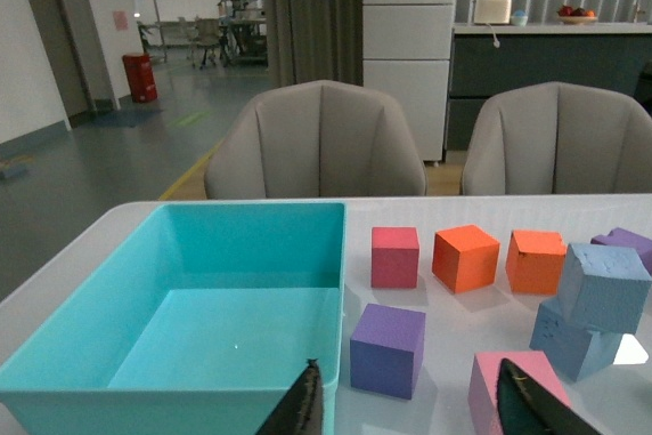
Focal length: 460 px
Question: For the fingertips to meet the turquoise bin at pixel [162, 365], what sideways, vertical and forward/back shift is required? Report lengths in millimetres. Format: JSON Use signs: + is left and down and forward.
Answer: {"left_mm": 207, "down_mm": 254, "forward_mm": 276}

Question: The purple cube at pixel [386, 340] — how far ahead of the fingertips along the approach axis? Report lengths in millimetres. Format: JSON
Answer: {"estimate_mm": 236}

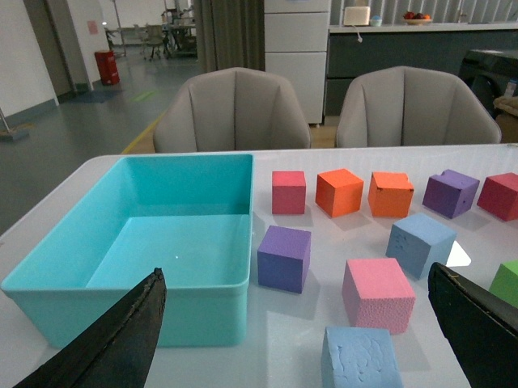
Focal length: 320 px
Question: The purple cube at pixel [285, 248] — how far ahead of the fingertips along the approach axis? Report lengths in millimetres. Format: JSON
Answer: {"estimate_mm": 242}

